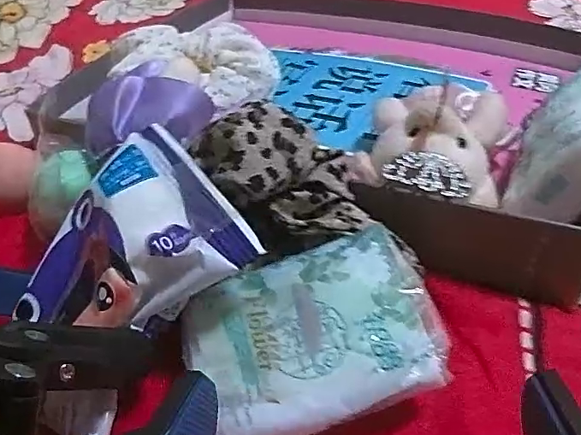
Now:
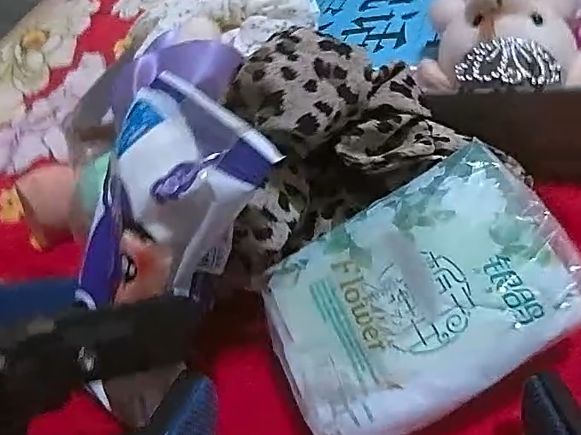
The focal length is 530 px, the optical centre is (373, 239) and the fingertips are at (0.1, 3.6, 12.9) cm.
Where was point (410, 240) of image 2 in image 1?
[309, 290]
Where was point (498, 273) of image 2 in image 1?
[372, 327]
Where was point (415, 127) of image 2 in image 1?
[337, 205]
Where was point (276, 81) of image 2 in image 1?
[241, 142]
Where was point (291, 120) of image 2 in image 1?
[244, 177]
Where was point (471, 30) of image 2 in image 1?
[406, 138]
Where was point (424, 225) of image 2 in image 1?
[323, 281]
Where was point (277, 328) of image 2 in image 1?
[188, 340]
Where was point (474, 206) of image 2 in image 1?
[365, 273]
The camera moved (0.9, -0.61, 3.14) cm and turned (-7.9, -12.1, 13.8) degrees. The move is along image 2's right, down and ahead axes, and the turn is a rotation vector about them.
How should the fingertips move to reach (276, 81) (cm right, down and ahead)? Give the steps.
In image 1: (241, 142)
Lens distortion: small
With the camera's turn undone = (241, 142) rotated by (7.9, 12.1, -13.8) degrees = (325, 91)
Shift in x = 325 - 276 = 49 px
Pixels from centre = 325 - 373 = -48 px
Depth = (focal length * move right - pixels from centre * move ahead) / shift = (530 * 0.9 - (-48) * 3.14) / 49 = (477 - (-150.72)) / 49 = 627.72 / 49 = 12.8 cm
Right of the camera: about -2.4 cm
Down from the camera: about -4.0 cm
Offset = (right, down, depth) - fingertips = (-2.4, -4.0, 12.8) - (0.1, 3.6, 12.9) = (-2.5, -7.6, -0.1) cm
Is that point where the fingertips would close? no
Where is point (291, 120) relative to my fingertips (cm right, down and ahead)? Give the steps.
In image 1: (244, 177)
Lens distortion: small
With the camera's turn undone = (244, 177) rotated by (7.9, 12.1, -13.8) degrees = (336, 124)
Shift in x = 336 - 291 = 45 px
Pixels from centre = 336 - 373 = -37 px
Depth = (focal length * move right - pixels from centre * move ahead) / shift = (530 * 0.9 - (-37) * 3.14) / 45 = (477 - (-116.18)) / 45 = 593.18 / 45 = 13.2 cm
Right of the camera = (x - centre x) * depth / focal length = (291 - 373) * 13.2 / 530 = -2.0 cm
Down from the camera = (y - centre y) * depth / focal length = (120 - 239) * 13.2 / 530 = -3.0 cm
Offset = (right, down, depth) - fingertips = (-2.0, -3.0, 13.2) - (0.1, 3.6, 12.9) = (-2.1, -6.6, 0.3) cm
Is that point where the fingertips would close? no
